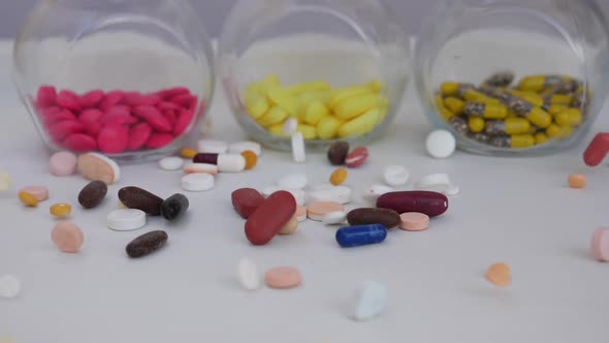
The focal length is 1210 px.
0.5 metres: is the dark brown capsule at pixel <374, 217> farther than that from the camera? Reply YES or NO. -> NO
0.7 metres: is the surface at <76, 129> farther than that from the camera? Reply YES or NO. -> NO
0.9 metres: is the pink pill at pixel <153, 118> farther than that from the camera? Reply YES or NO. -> NO
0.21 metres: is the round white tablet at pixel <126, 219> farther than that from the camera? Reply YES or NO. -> YES
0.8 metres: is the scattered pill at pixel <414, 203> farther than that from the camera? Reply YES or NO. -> NO
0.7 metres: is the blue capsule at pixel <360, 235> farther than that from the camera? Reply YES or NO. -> NO
